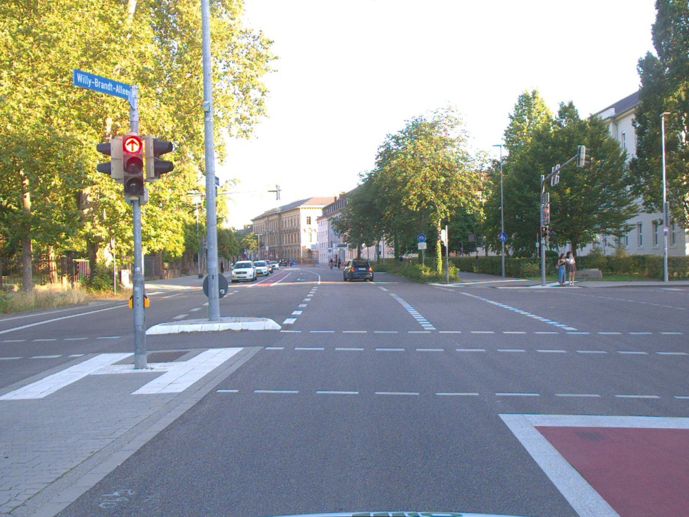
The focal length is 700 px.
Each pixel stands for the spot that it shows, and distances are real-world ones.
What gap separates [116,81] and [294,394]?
4.98m

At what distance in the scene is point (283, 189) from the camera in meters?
41.7

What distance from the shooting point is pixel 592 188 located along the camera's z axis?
141 ft

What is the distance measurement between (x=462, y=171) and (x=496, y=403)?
114 feet

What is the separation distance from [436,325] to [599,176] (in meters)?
32.1

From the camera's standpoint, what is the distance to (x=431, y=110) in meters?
43.7

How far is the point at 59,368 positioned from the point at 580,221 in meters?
39.4

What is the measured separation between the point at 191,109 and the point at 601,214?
86.9 feet

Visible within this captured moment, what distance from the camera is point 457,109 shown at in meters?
43.5

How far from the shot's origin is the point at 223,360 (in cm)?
1059

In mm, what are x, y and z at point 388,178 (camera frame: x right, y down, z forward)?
(2698, -4667, 42613)

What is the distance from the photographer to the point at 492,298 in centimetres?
2571

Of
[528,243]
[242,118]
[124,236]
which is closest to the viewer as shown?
[124,236]

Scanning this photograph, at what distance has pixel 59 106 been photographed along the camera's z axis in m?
27.3

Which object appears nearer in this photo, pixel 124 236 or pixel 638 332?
pixel 638 332

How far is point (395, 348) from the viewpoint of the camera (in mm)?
12102

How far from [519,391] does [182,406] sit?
380 cm

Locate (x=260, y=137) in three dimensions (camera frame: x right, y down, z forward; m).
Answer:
(-5.09, -6.96, 42.28)

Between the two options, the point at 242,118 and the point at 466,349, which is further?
the point at 242,118

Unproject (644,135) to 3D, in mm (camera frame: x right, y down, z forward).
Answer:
(18376, -7163, 41929)

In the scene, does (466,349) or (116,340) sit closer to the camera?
(466,349)

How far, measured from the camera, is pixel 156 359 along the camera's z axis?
1103cm

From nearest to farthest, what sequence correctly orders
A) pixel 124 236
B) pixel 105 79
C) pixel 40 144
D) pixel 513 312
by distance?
pixel 105 79 → pixel 513 312 → pixel 40 144 → pixel 124 236
